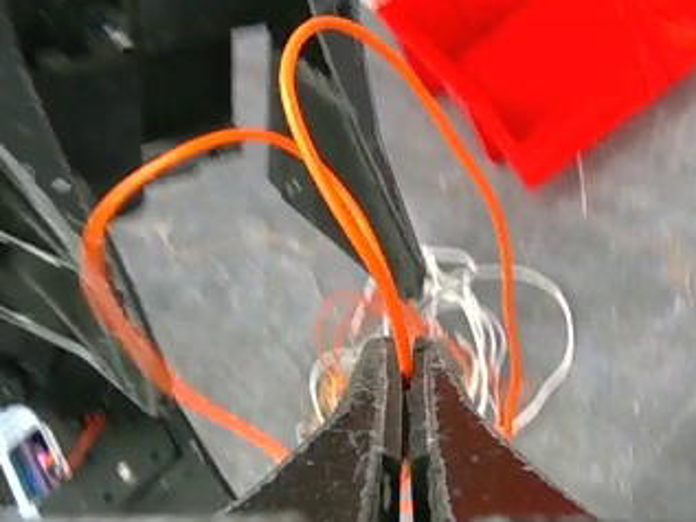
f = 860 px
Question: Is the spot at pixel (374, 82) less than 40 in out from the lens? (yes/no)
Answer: Yes.

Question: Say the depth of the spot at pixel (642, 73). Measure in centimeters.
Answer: Somewhere near 53.7 cm.

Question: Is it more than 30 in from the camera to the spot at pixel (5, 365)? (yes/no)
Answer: No.

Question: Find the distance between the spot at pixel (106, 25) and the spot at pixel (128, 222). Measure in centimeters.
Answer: I'd say 49.9 cm.

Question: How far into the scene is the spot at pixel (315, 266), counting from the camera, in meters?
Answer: 0.621 m or so.

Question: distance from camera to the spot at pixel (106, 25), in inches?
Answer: That's 9.3 in.

